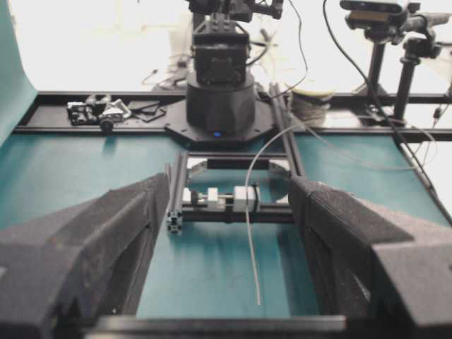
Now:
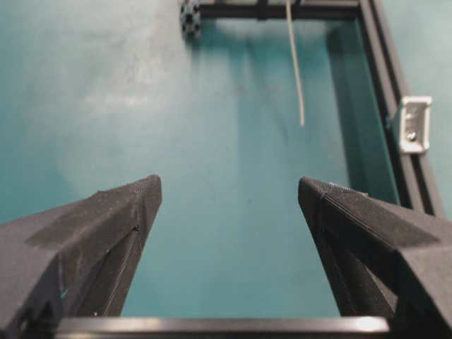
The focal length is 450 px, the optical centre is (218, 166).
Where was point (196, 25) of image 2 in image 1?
[179, 226]
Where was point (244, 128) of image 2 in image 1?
[214, 307]
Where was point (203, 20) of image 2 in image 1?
[184, 222]
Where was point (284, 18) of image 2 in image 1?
[245, 221]
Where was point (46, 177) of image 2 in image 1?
out of view
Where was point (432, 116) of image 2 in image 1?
hidden
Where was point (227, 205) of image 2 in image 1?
out of view
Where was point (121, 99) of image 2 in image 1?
hidden
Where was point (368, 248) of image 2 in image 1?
on the gripper
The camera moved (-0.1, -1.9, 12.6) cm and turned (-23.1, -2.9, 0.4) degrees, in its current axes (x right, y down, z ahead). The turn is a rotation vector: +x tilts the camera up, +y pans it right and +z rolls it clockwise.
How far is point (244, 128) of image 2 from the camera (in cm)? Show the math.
In image 1: (214, 307)
Lens distortion: small
Corrected for the turn = (214, 307) rotated by (23.1, 2.9, -0.4) degrees = (237, 121)
Shift in x = 237 - 244 = -7 px, too small to triangulate
Depth by eye ≈ 37.1 cm
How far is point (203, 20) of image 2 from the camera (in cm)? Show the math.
In image 1: (184, 222)
Lens distortion: small
Corrected for the turn = (184, 222) rotated by (23.1, 2.9, -0.4) degrees = (206, 37)
Shift in y = 37 - 20 = 17 px
Pixels from centre = 37 - 166 = -129 px
Depth = (focal length · move down - pixels from centre · move ahead) / shift = (450 · (-1.9) - (-129) · 12.6) / 17 = (-855 - (-1625.4)) / 17 = 770.4 / 17 = 45.3 cm
